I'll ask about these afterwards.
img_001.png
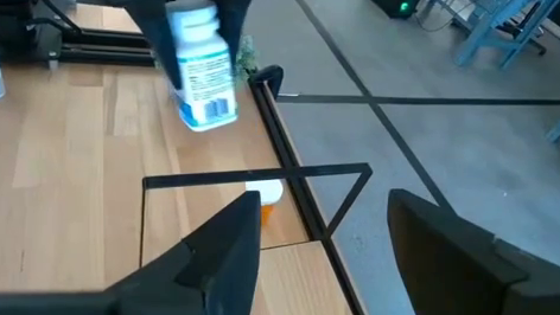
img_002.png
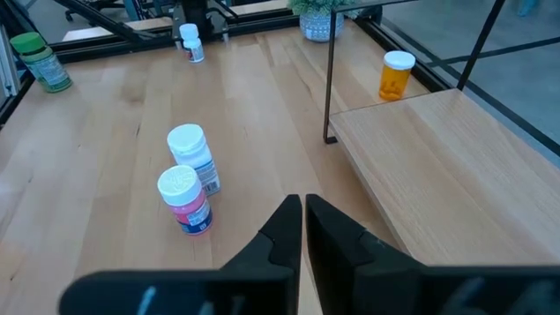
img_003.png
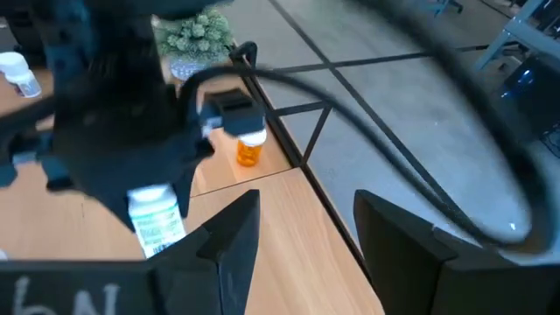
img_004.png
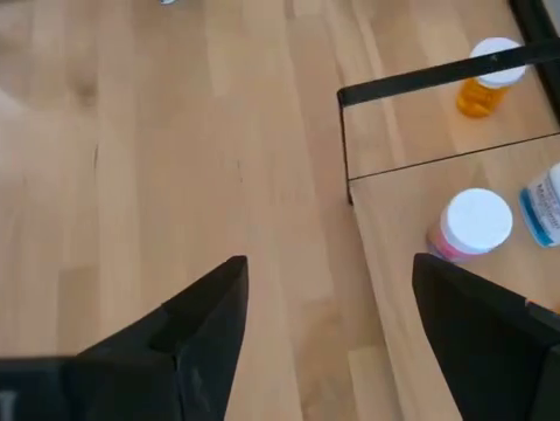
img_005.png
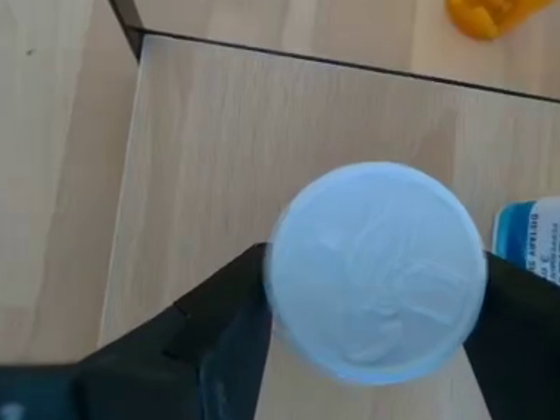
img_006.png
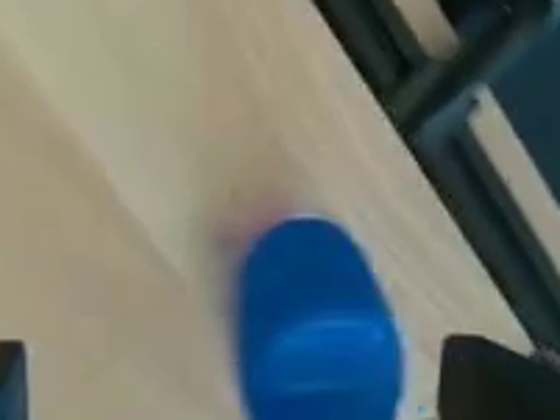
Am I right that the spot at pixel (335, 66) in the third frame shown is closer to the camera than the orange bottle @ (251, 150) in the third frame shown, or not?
No
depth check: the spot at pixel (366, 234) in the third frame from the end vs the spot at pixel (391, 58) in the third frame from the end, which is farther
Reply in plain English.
The spot at pixel (391, 58) in the third frame from the end.
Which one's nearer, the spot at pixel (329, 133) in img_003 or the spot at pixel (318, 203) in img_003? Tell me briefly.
The spot at pixel (318, 203) in img_003, it seems.
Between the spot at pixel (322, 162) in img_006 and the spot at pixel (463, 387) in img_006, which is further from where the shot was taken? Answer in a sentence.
That would be the spot at pixel (322, 162) in img_006.
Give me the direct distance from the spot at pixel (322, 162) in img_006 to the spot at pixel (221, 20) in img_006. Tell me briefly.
approx 0.2 feet
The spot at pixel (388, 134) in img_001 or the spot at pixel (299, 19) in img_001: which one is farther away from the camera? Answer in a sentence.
It's the spot at pixel (299, 19) in img_001.
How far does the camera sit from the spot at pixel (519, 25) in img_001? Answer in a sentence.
I'd say 11.4 feet.
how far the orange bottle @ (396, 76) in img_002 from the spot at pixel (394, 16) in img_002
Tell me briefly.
Best guess: 9.4 feet.
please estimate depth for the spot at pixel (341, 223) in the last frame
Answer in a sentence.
Its depth is about 1.0 feet.
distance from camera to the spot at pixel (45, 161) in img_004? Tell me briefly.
Depth: 1.5 feet.
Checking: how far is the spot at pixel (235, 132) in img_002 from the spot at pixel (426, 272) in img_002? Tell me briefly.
approx 1.3 feet
